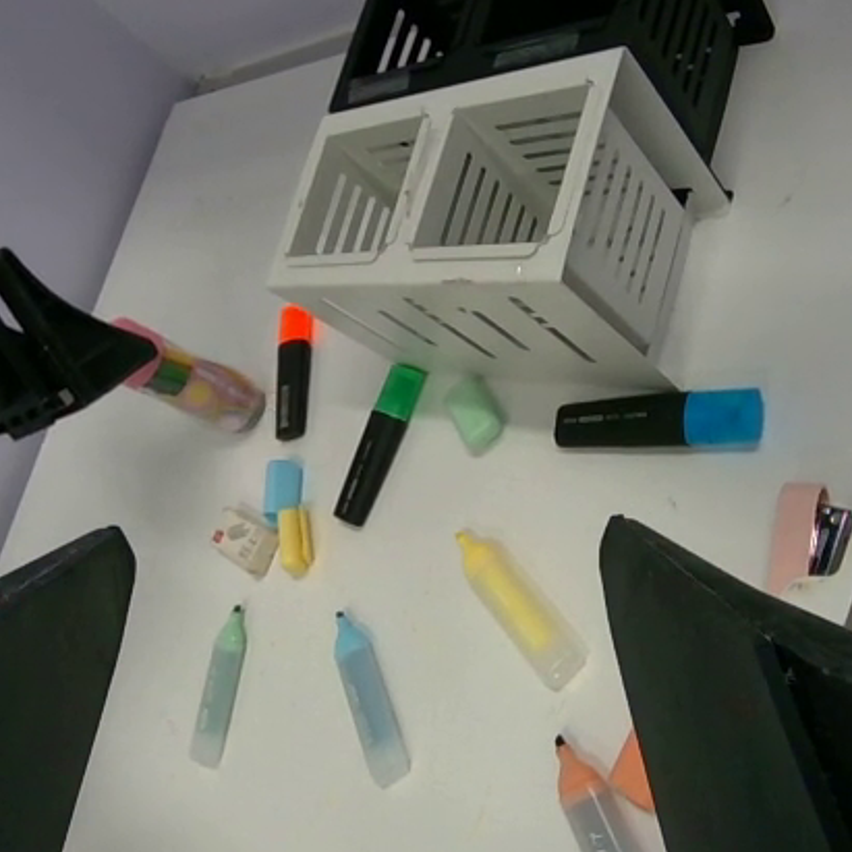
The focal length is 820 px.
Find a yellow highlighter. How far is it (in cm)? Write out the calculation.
Pixel: (535, 625)
Endpoints: (461, 531), (573, 675)
Span in pixels = √((573 − 461)² + (675 − 531)²) = 182 px
Actual span ≈ 9.9 cm
Depth = focal length × actual span ÷ span in pixels = 820 × 9.9 ÷ 182 = 44.6 cm
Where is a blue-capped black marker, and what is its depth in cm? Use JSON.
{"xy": [724, 417], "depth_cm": 37.7}
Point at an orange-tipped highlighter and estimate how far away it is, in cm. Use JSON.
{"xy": [585, 794], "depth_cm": 36.5}
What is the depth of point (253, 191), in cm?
73.7
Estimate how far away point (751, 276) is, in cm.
40.7
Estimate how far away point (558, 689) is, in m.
0.40
